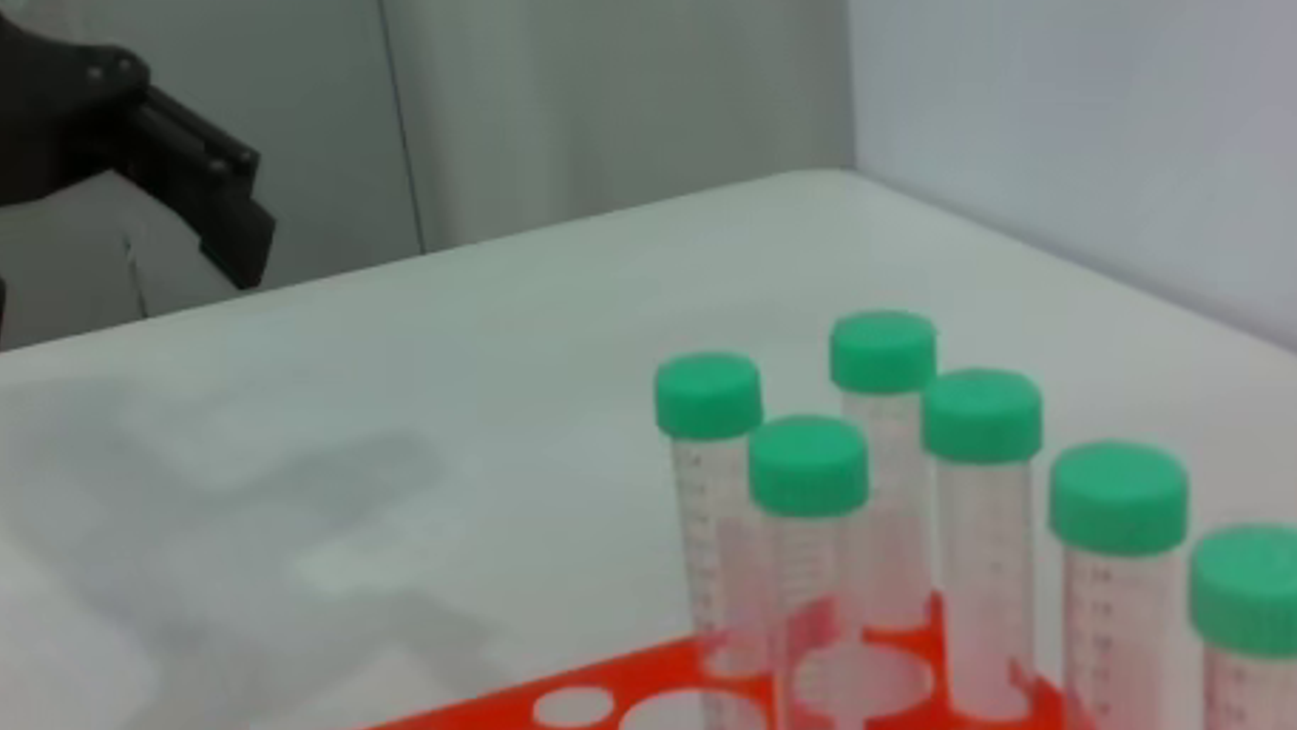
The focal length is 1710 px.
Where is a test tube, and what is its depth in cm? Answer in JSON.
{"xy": [983, 416], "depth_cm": 32.6}
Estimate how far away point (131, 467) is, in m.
0.68
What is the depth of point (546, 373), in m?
0.72
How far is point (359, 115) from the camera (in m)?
1.99
